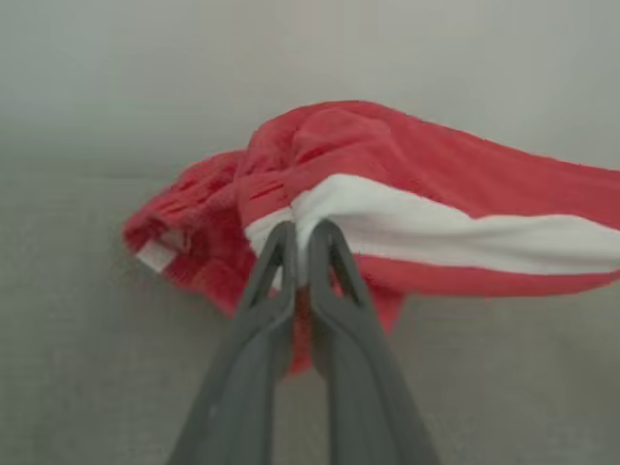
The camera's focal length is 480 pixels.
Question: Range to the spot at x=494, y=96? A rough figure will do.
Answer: approx. 19 inches

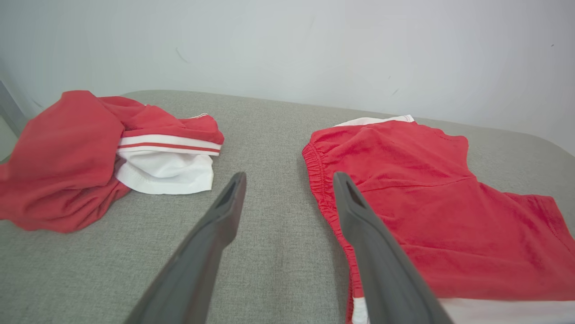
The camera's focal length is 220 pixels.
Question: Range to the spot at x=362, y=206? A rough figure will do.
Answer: approx. 3 inches

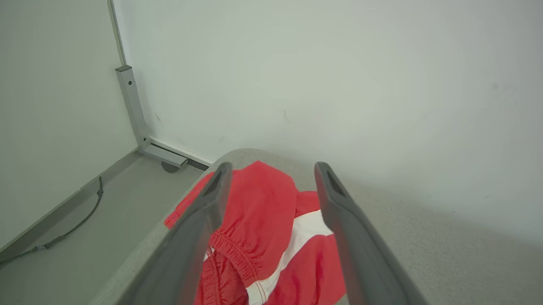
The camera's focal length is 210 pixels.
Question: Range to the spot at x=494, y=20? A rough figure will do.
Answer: approx. 12 inches

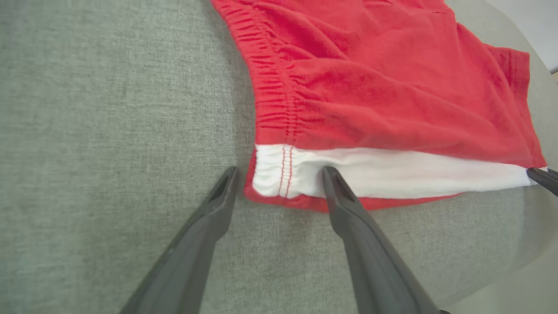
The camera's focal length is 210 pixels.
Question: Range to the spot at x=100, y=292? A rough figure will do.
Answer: approx. 3 inches

